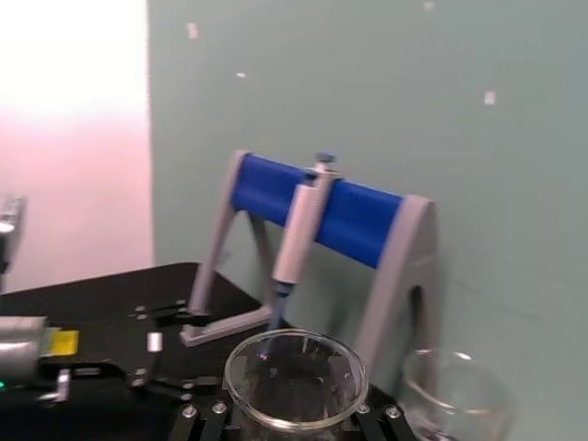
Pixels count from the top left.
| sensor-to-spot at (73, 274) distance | 40.6 inches. |
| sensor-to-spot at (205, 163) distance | 33.6 inches. |
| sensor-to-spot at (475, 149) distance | 17.0 inches. |
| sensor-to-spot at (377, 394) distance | 21.6 inches. |
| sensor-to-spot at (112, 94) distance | 38.2 inches. |
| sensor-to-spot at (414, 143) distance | 19.0 inches. |
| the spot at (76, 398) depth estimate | 19.0 inches. |
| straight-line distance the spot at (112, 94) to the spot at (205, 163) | 12.4 inches. |
